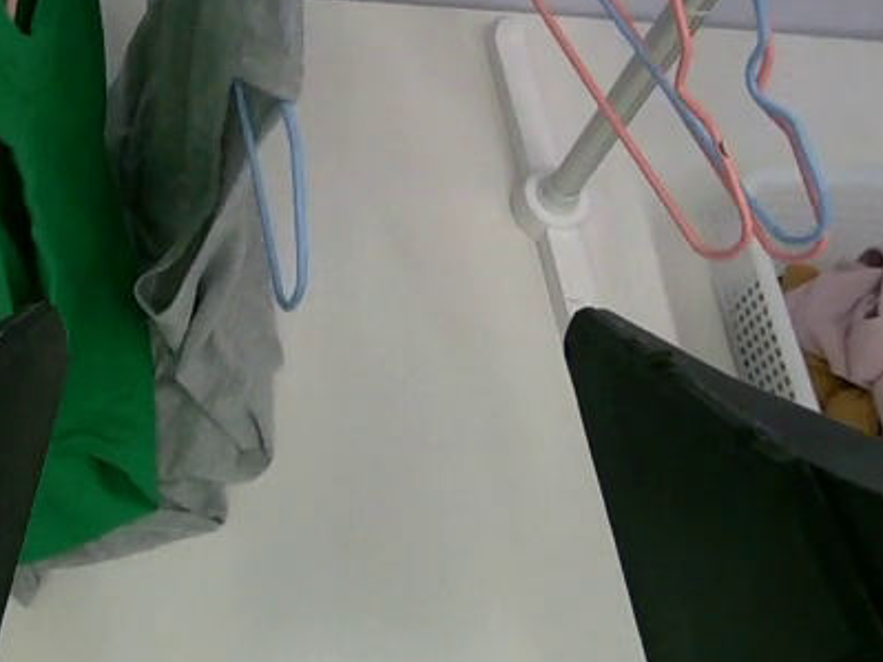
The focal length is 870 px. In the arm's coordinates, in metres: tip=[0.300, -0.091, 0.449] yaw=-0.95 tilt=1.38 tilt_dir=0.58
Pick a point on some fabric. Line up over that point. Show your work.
Fabric: pixel (29, 85)
Spot straight below the gripper: (198, 591)
Error right in the image ≈ -0.092 m
Error up in the image ≈ 0.152 m
Image right, in the arm's axes = (cos(yaw), sin(yaw)) = (cos(-0.95), sin(-0.95)) = (0.582, -0.813)
Image up, in the arm's axes = (-sin(yaw), cos(yaw)) = (0.813, 0.582)
Move = error right * image right + error up * image up = -0.092 * (0.582, -0.813) + 0.152 * (0.813, 0.582) = (0.070, 0.163) m
Target = tip + move = (0.300, -0.091) + (0.070, 0.163) = (0.370, 0.072) m
Distance to move = sqrt(0.070^2 + 0.163^2) = 0.177 m
Lined up to begin with (within 0.02 m)? 0.177 >= 0.02, so no
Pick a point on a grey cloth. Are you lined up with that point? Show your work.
Grey cloth: pixel (222, 23)
Spot straight below the gripper: (198, 591)
Error right in the image ≈ -0.020 m (as if seen from straight overhead; perspective puts the point's pixel right of the landing spot)
Error up in the image ≈ 0.182 m
Image right, in the arm's axes = (cos(yaw), sin(yaw)) = (cos(-0.95), sin(-0.95)) = (0.582, -0.813)
Image up, in the arm's axes = (-sin(yaw), cos(yaw)) = (0.813, 0.582)
Move = error right * image right + error up * image up = -0.020 * (0.582, -0.813) + 0.182 * (0.813, 0.582) = (0.136, 0.122) m
Target = tip + move = (0.300, -0.091) + (0.136, 0.122) = (0.436, 0.031) m
Distance to move = sqrt(0.136^2 + 0.122^2) = 0.183 m
Lined up (within 0.02 m)? 0.183 >= 0.02, so no
